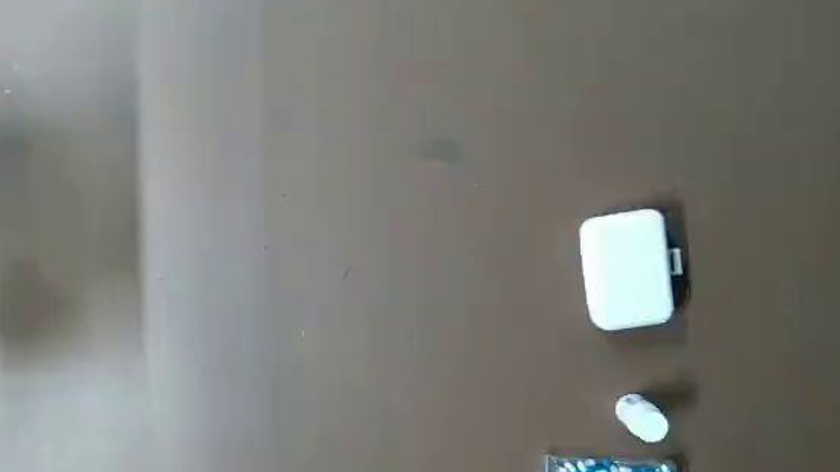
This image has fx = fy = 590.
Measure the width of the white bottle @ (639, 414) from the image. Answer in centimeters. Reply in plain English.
For the white bottle @ (639, 414), the width is 3.4 cm.
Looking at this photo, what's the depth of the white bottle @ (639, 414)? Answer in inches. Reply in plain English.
The range from the camera to the white bottle @ (639, 414) is 21.9 in.
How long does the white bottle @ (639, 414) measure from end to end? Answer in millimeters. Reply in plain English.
In the real world, the longest dimension of the white bottle @ (639, 414) is about 57 mm.
